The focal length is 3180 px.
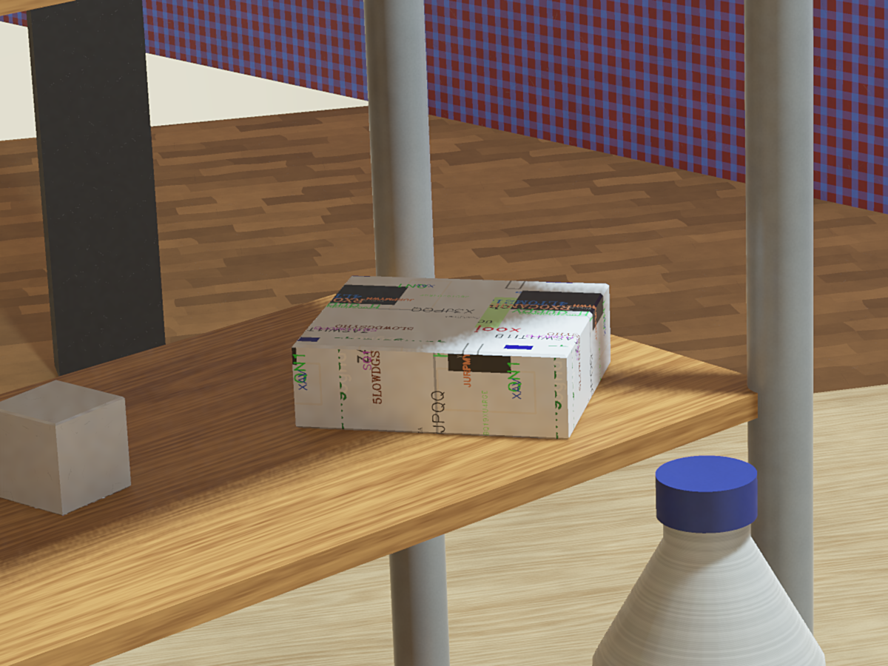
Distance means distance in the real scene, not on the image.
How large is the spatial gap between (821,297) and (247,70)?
172.6 centimetres

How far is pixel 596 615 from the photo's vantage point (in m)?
1.336

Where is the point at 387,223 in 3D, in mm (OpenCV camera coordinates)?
(-20, -40, 1149)

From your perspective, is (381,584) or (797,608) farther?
(381,584)

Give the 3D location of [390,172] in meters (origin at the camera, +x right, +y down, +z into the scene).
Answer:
(-0.019, -0.058, 1.142)

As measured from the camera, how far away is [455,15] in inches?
216.36

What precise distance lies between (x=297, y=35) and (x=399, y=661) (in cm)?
465.6

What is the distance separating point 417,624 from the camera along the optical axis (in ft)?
3.925

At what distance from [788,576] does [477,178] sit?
13.670 ft

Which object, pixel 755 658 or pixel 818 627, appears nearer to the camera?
pixel 755 658

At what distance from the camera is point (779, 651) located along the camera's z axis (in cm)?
93.3

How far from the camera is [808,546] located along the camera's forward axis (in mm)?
1043

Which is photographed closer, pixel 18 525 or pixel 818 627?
pixel 18 525

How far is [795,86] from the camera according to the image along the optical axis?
3.251ft

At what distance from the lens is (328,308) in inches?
40.77

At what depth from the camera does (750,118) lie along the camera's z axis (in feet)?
3.278

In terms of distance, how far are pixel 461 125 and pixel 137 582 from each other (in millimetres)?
4653
